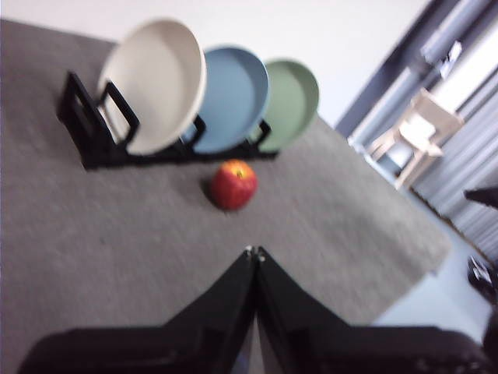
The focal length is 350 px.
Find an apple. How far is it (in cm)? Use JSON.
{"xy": [233, 183], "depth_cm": 51.0}
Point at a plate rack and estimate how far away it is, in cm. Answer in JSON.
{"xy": [89, 128], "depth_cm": 48.5}
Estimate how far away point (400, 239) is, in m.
0.767
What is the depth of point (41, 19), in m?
0.680
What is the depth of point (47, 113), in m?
0.514
